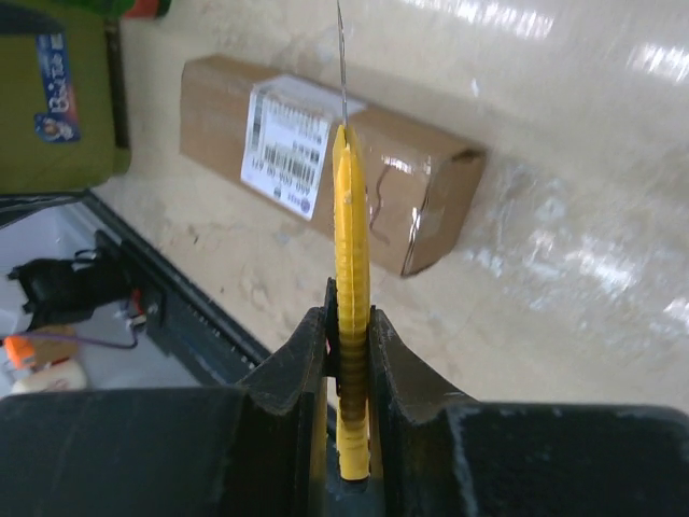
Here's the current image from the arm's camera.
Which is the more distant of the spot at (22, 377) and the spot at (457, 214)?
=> The spot at (22, 377)
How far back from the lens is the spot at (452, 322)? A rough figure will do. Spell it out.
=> Thirteen inches
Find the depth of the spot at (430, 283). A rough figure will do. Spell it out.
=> Thirteen inches
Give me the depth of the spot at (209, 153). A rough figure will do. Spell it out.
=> Thirteen inches
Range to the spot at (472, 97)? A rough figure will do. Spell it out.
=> Ten inches
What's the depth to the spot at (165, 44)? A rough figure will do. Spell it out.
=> Eighteen inches
